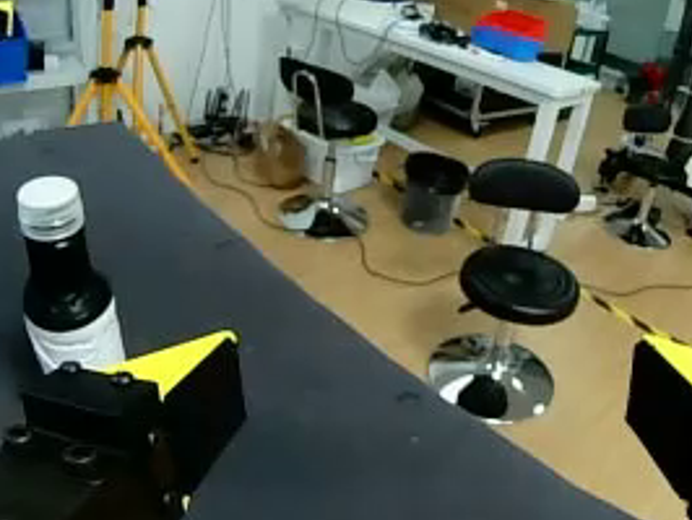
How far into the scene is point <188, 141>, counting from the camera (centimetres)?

245.8 centimetres.

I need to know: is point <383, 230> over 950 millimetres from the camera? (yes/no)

Yes.

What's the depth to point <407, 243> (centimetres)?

210.0 centimetres.

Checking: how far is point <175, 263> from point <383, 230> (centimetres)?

163.5 centimetres.

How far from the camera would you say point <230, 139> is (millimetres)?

2814 millimetres.

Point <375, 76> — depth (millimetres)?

2830 millimetres.

